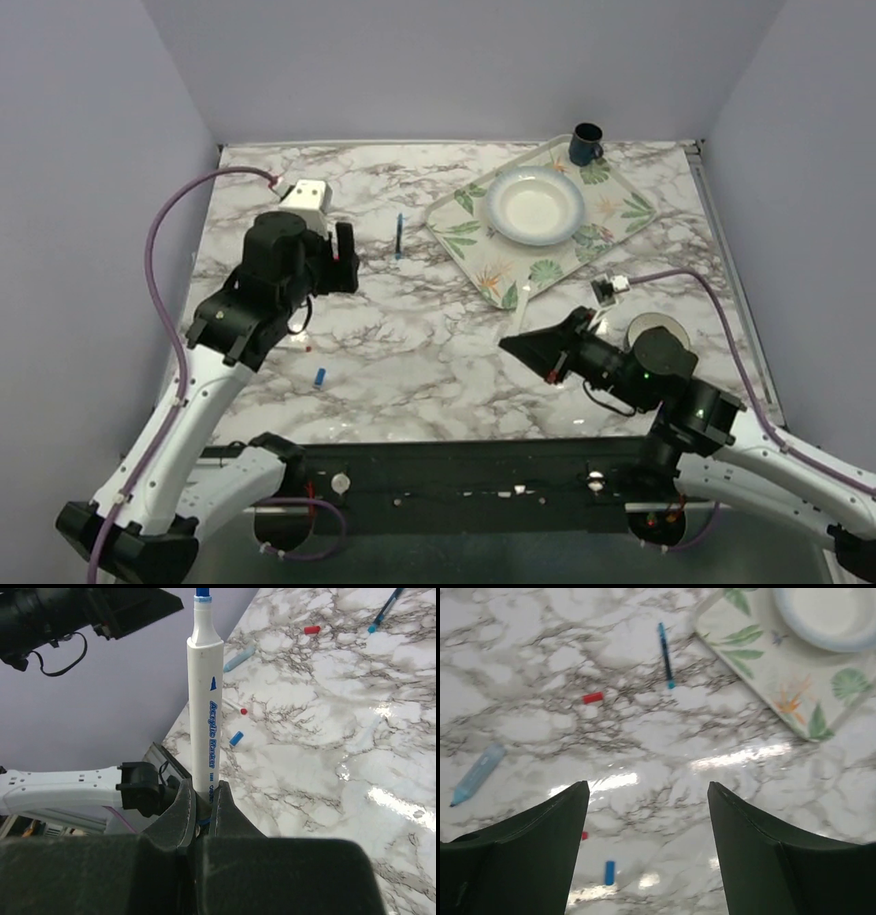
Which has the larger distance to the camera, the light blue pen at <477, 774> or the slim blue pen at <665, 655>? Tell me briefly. Farther: the slim blue pen
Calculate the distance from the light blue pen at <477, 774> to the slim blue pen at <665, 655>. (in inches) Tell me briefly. Around 13.0 inches, point to point.
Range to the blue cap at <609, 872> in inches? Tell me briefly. I'd say 14.4 inches.
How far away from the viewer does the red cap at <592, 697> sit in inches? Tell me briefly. 16.1 inches or so.
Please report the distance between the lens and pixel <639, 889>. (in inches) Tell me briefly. About 14.6 inches.
